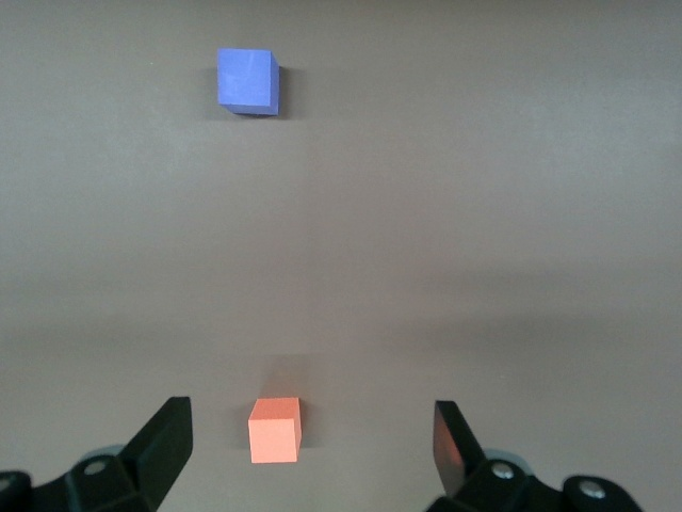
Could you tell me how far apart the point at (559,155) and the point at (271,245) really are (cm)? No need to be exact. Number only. 40
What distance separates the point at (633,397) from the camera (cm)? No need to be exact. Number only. 60
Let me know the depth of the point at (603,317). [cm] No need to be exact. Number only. 57
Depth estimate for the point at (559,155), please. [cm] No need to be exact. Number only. 53
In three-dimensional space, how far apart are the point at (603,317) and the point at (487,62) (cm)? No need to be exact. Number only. 38
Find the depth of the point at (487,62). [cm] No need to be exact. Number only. 51
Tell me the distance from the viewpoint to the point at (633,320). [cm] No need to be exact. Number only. 58
